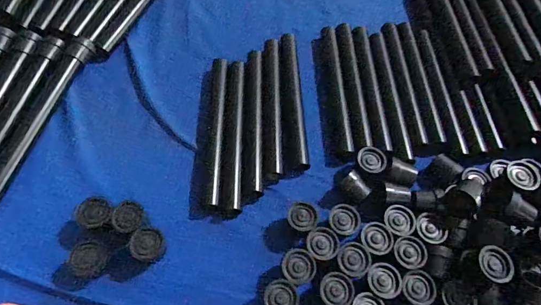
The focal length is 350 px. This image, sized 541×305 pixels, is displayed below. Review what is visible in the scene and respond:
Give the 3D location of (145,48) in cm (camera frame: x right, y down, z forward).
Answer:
(-18.5, -15.3, 52.1)

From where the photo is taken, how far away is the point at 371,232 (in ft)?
1.28

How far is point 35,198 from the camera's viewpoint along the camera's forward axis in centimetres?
40.7

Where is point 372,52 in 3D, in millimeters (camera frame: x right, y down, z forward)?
(152, -150, 527)

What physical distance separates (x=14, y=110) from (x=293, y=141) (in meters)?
0.35

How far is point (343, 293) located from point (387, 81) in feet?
0.99

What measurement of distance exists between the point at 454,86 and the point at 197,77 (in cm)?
36.9

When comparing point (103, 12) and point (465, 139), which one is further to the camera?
point (103, 12)

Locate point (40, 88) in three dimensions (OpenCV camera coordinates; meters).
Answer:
(-0.300, -0.083, 0.461)

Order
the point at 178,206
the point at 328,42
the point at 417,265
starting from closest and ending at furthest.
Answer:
the point at 417,265
the point at 178,206
the point at 328,42

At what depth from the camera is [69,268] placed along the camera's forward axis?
0.37 m

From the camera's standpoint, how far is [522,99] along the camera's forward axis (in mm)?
470

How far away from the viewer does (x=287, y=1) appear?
58.5 cm

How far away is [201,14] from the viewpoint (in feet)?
1.84

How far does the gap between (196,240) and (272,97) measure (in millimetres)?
211

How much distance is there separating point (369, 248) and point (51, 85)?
1.470 feet

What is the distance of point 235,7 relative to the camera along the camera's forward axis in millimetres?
572

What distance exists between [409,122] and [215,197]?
27.5 cm

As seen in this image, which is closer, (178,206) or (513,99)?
(178,206)

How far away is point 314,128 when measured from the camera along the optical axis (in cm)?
46.6

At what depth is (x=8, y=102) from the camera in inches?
17.54

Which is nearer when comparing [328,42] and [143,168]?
[143,168]

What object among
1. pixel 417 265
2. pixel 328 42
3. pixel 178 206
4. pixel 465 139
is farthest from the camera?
pixel 328 42
